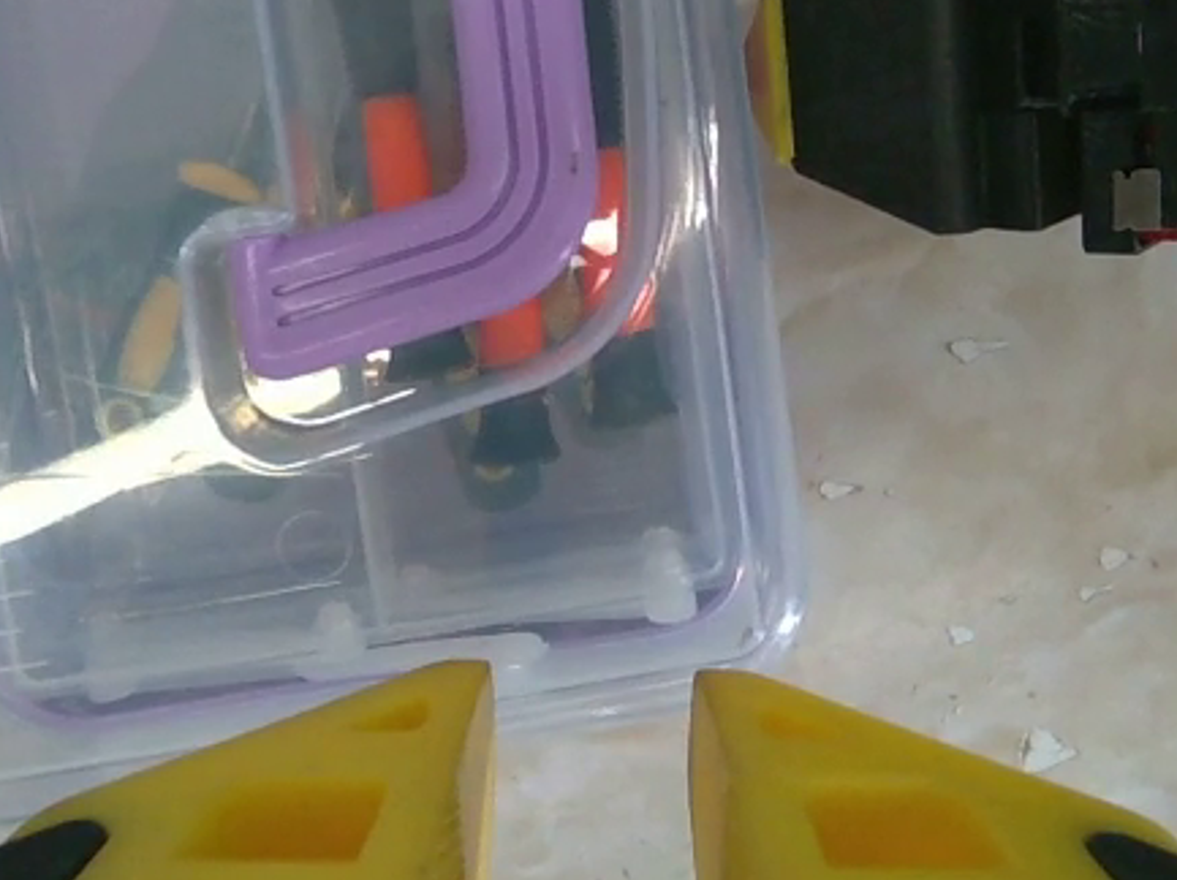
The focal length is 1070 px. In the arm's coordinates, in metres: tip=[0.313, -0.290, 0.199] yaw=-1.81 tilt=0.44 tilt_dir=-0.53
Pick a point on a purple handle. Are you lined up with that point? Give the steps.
Purple handle: pixel (330, 294)
Where the gripper would land: (499, 441)
Error right in the picture ≈ -0.031 m
Error up in the picture ≈ 0.038 m
Picture right, in the arm's axes = (cos(yaw), sin(yaw)) = (cos(-1.81), sin(-1.81)) = (-0.237, -0.972)
Picture up, in the arm's axes = (-sin(yaw), cos(yaw)) = (0.972, -0.237)
Move = error right × picture right + error up × picture up = -0.031 × (-0.237, -0.972) + 0.038 × (0.972, -0.237) = (0.044, 0.021) m
Target = tip + move = (0.313, -0.290) + (0.044, 0.021) = (0.357, -0.269) m
Length of the move = √(0.044² + 0.021²) = 0.049 m
Lined up (within 0.02 m)? 0.049 ≥ 0.02, so no
